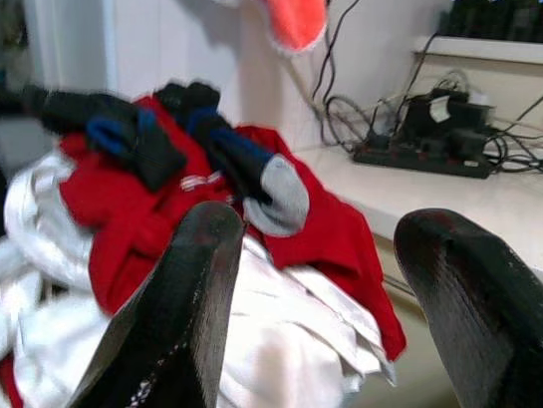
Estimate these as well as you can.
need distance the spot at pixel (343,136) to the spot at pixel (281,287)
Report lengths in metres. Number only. 0.621
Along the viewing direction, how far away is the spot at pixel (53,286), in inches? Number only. 11.7
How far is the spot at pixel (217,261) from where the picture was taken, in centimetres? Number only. 7.5
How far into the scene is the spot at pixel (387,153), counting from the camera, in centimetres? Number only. 74.3
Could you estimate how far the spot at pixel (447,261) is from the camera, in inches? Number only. 3.0
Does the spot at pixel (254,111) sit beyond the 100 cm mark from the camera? nope
